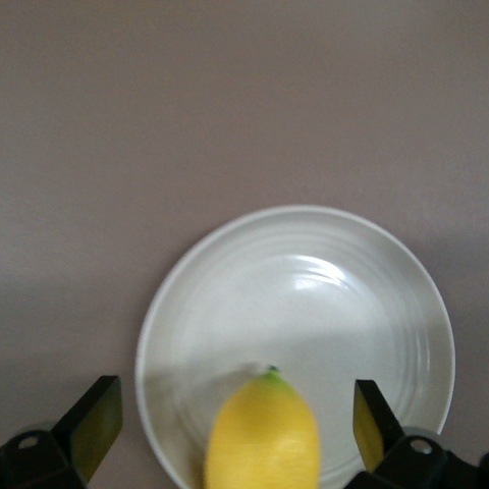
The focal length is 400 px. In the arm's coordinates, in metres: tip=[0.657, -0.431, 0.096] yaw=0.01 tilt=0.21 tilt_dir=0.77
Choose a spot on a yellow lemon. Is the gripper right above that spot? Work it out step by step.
Yellow lemon: at (262, 436)
Going straight down, the gripper lands at: (226, 355)
Offset right in the picture ≈ 0.015 m
Offset up in the picture ≈ -0.032 m
Picture right, in the arm's axes = (cos(yaw), sin(yaw)) = (cos(0.01), sin(0.01)) = (1.000, 0.010)
Picture up, in the arm's axes = (-sin(yaw), cos(yaw)) = (-0.010, 1.000)
Move = offset right × picture right + offset up × picture up = 0.015 × (1.000, 0.010) + (-0.032) × (-0.010, 1.000) = (0.015, -0.032) m
Goal = tip + move = (0.657, -0.431) + (0.015, -0.032) = (0.672, -0.463) m
Distance to move = √(0.015² + (-0.032)²) = 0.035 m
Lined up (within 0.02 m)? 0.035 ≥ 0.02, so no
